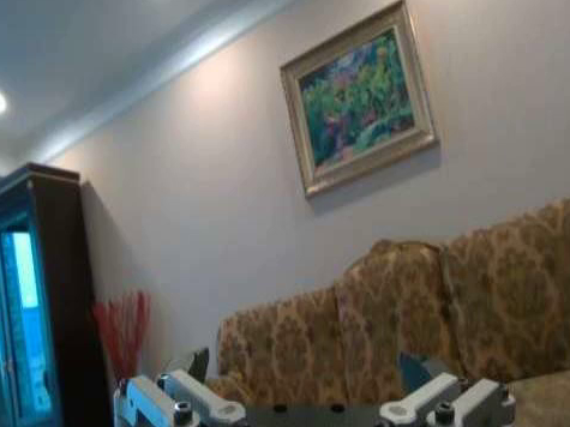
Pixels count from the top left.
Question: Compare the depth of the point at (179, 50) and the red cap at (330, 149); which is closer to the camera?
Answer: The camera can't see the red cap from here.

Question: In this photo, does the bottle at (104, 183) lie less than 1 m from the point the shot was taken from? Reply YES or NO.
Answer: I don't see a bottle.

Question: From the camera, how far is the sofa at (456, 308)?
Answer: 1.75 m

